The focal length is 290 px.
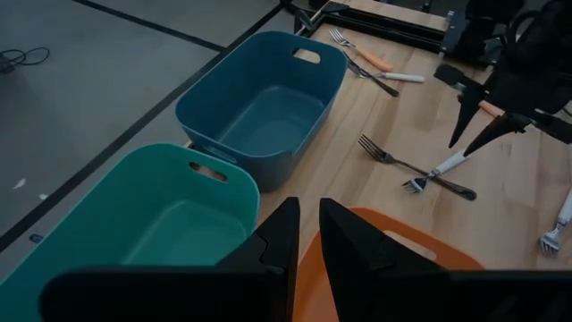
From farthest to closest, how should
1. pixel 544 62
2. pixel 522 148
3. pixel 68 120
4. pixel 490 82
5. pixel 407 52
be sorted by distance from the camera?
pixel 68 120
pixel 407 52
pixel 522 148
pixel 490 82
pixel 544 62

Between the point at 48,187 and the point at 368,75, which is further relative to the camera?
the point at 48,187

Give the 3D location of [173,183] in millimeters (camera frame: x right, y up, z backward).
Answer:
(-164, -28, -416)

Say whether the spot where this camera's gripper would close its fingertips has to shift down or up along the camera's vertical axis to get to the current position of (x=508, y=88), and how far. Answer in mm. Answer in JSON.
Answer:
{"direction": "up", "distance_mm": 110}

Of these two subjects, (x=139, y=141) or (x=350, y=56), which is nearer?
(x=350, y=56)

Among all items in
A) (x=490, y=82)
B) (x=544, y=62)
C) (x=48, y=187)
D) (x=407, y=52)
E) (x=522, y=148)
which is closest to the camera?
(x=544, y=62)

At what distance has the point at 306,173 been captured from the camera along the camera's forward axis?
0.48 metres

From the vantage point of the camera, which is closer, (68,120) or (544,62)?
(544,62)

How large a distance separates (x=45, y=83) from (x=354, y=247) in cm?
261.5

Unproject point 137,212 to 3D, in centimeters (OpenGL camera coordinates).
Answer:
(-20.5, -6.6, -39.2)

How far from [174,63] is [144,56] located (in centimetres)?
27.1

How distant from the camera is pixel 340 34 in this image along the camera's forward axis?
732 millimetres

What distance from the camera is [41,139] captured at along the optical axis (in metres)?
1.66

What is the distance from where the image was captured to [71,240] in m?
0.32

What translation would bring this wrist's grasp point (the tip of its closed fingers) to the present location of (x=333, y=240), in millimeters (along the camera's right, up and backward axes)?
(3, -3, 24)

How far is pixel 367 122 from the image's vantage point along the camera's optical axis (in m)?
0.56

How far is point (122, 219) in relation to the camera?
1.224 ft

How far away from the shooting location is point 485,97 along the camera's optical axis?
386 mm

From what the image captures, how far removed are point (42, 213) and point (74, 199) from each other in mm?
143

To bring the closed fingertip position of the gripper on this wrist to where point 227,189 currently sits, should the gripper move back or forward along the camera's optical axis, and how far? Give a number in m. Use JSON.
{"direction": "forward", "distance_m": 0.272}

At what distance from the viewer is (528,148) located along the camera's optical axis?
517 millimetres

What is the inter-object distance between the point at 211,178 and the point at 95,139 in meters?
1.65

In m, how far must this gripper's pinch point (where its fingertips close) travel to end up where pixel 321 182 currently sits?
0.37

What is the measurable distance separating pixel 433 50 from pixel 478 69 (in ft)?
0.36

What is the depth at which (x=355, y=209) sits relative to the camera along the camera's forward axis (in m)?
0.32

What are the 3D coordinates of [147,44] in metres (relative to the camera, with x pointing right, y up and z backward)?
(-1.107, 0.947, -2.269)

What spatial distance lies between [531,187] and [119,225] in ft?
2.05
